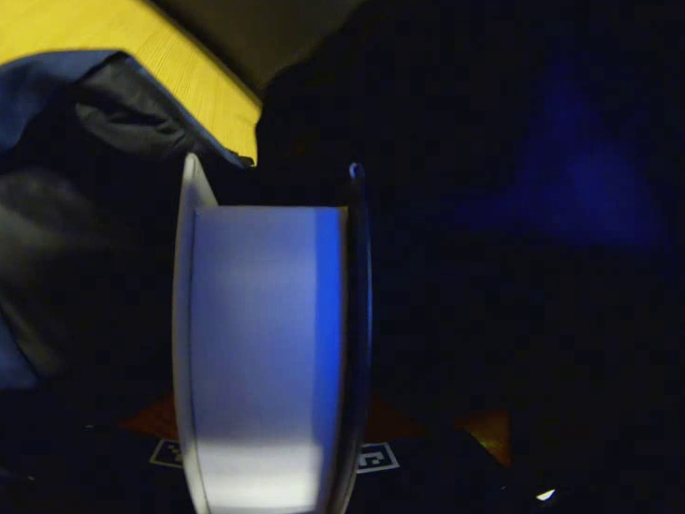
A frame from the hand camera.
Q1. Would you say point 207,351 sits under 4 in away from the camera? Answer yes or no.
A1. yes

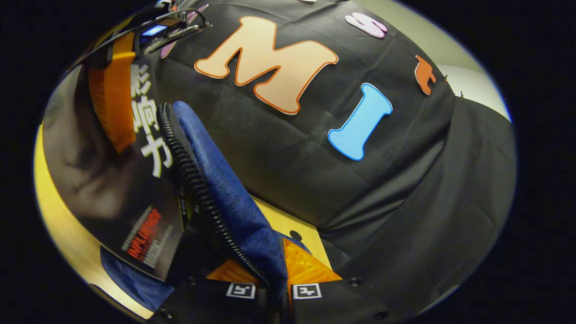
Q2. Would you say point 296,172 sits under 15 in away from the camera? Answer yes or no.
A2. no

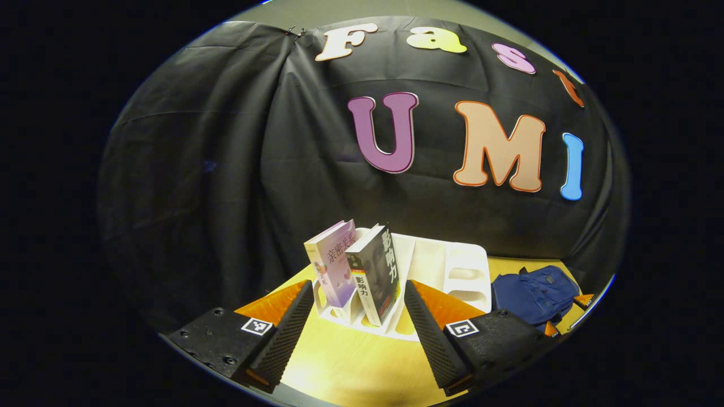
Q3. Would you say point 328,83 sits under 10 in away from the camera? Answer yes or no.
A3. no

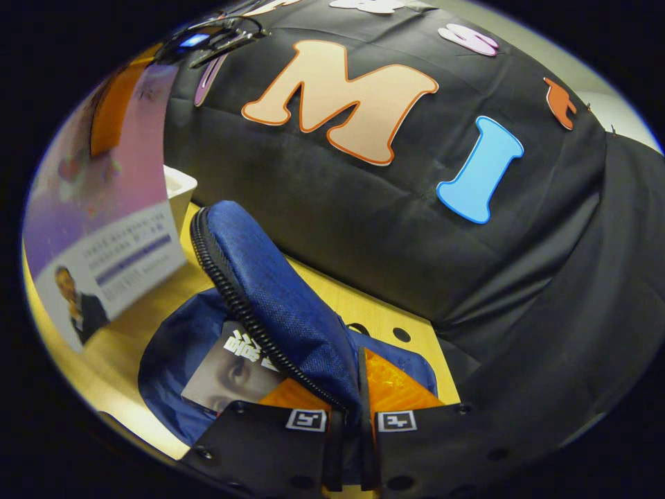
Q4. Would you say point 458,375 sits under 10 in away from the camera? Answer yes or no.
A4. no

